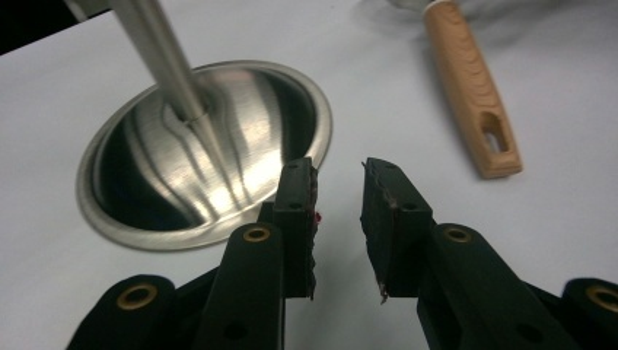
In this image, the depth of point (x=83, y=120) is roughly 21.0 cm.
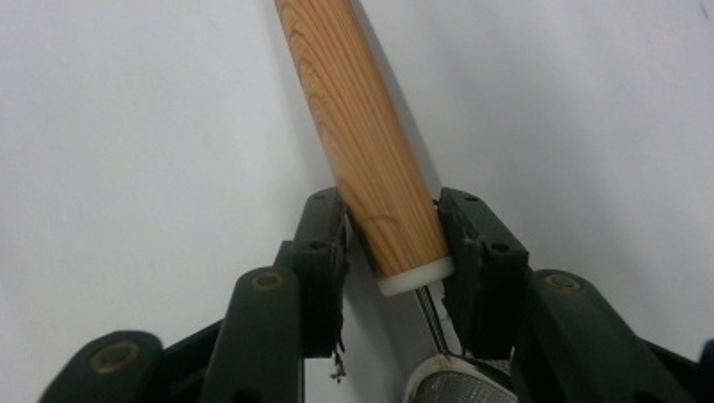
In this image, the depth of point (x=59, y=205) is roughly 11.4 cm.
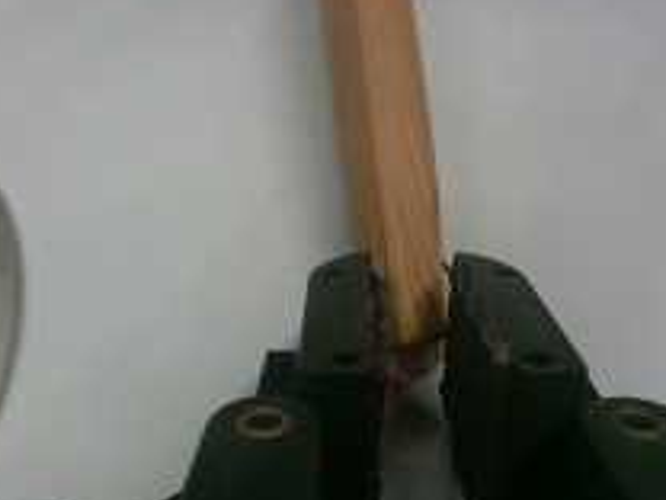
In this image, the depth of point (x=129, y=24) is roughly 17.9 cm.
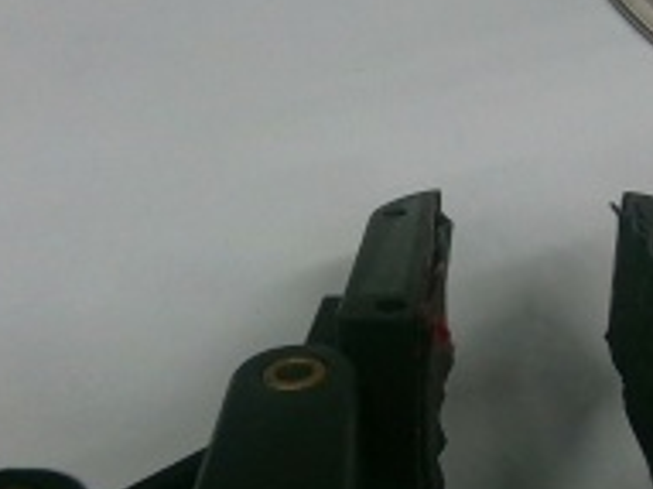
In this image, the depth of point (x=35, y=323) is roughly 12.3 cm.
